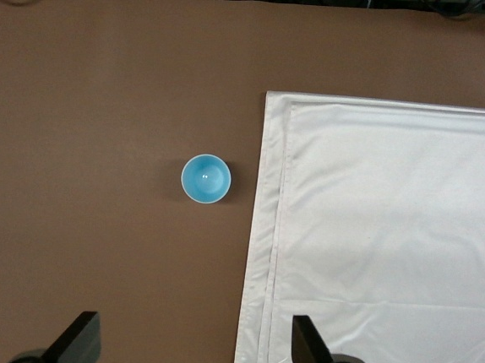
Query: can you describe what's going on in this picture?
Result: a small round cup with a light blue inside sits on a plain brown surface, next to a large white cloth laid out on the right. two dark gripper fingers poke in along the bottom edge, and there's a dark strip with what looks like cables at the top right.
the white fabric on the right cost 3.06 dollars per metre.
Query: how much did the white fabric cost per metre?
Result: 3.06 dollars per metre
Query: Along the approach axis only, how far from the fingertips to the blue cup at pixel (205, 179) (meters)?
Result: 0.436 meters
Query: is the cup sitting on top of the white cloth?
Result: no, it's on the brown surface to the left of the cloth.
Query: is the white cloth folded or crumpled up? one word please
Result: folded
